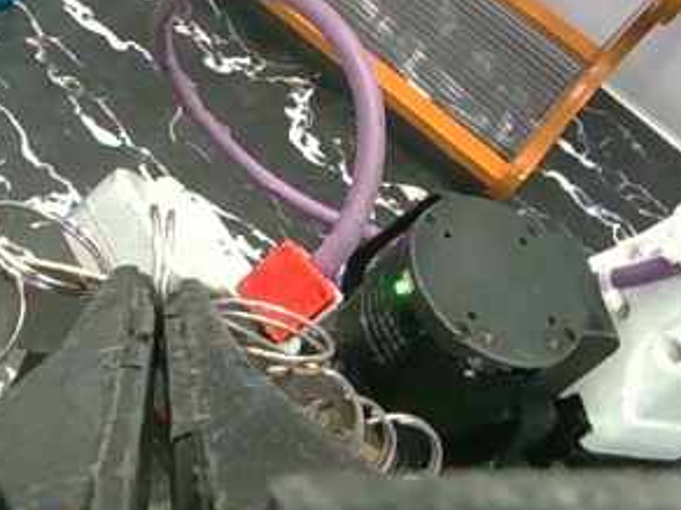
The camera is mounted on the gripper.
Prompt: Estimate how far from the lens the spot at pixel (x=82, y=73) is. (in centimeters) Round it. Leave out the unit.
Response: 55

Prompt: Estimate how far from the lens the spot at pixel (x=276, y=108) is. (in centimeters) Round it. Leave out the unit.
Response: 60

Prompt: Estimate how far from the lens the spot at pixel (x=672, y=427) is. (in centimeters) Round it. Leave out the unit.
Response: 35

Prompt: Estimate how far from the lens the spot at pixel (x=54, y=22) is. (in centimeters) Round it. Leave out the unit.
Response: 56

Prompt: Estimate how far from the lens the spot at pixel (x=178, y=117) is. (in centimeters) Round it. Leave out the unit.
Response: 56

